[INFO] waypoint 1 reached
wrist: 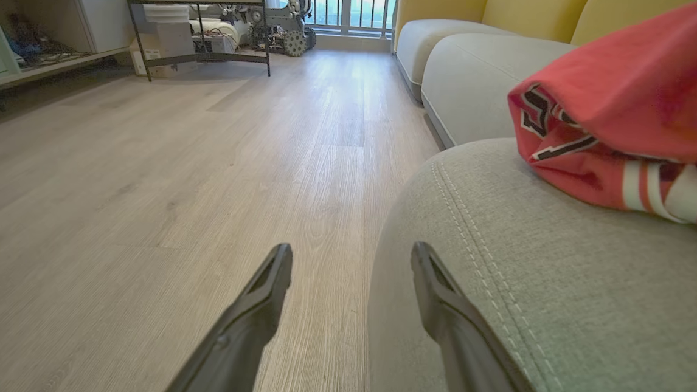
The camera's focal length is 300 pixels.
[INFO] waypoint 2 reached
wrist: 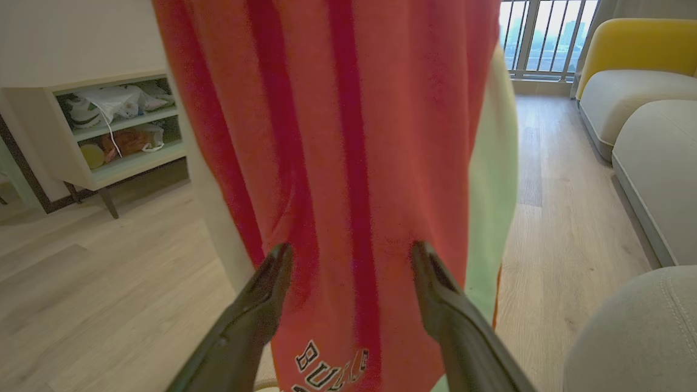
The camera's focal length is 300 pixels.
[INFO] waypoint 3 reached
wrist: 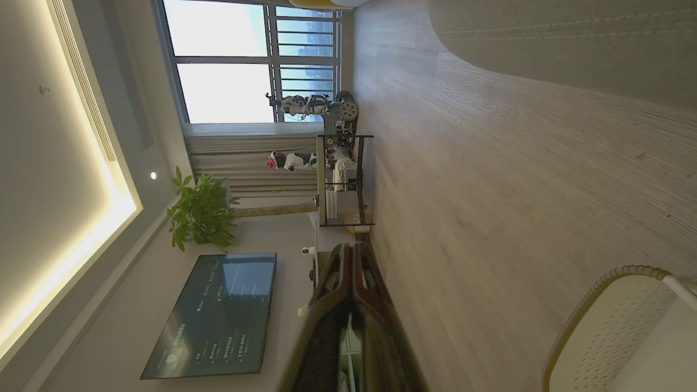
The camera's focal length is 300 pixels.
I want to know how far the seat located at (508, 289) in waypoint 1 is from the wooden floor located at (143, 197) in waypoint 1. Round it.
36 inches

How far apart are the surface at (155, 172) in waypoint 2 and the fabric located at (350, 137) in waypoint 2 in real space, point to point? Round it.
75 inches

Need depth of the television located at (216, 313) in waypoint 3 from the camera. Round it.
97 inches

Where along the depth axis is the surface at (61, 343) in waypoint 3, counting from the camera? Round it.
92 inches

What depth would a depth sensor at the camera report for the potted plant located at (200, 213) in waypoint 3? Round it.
133 inches

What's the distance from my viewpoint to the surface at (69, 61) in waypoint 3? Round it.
102 inches

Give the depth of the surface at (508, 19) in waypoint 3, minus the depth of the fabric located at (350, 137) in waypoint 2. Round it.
7 inches

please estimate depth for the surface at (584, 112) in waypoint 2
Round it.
79 inches

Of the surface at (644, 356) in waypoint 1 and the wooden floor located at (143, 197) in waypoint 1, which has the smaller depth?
The surface at (644, 356) in waypoint 1

